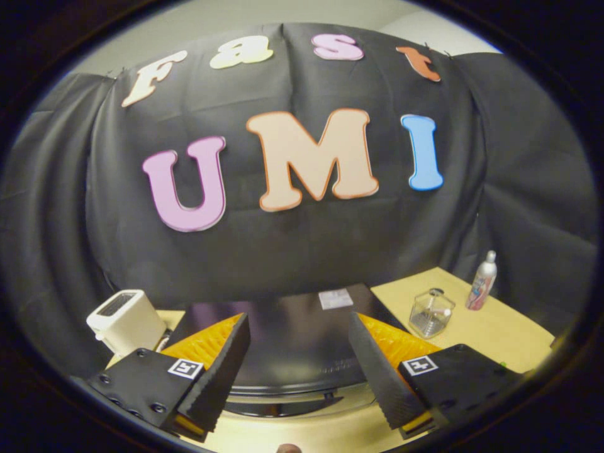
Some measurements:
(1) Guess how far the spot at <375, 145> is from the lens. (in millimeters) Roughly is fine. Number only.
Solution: 570
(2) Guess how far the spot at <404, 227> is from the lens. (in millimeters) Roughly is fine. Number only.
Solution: 649
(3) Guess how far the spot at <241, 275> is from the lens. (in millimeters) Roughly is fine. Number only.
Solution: 612
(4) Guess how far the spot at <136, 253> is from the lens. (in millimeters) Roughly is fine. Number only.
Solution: 552
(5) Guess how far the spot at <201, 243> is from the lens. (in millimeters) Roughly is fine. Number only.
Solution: 574
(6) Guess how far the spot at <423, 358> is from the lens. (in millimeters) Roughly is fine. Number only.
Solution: 59
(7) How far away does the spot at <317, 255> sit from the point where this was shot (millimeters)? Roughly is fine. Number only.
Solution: 628
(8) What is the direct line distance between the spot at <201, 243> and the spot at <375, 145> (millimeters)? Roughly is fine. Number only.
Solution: 636
